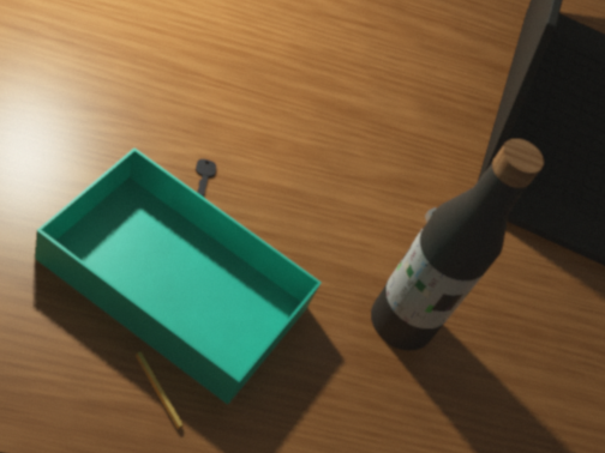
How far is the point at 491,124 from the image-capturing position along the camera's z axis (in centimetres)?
100.4

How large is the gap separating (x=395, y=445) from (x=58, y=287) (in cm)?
30.1

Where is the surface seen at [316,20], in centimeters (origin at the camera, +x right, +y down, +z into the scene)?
(1.5, -22.7, 102.3)

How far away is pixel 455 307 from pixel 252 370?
0.173 m

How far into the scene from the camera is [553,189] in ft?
3.122

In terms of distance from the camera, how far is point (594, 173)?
0.984 meters

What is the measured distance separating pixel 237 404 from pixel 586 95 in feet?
1.896

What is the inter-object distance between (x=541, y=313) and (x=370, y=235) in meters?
0.177

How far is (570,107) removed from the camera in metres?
1.038

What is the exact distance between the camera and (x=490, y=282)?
2.864 feet

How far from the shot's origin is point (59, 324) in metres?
0.724

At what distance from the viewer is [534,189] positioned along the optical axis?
3.096 ft

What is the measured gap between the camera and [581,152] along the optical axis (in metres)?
0.998

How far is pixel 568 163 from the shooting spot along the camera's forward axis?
0.983 m

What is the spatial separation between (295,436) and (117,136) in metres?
0.325

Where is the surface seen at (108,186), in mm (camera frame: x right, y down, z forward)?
(-167, -35, 792)

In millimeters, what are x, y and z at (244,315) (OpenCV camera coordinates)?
(-49, 75, 772)
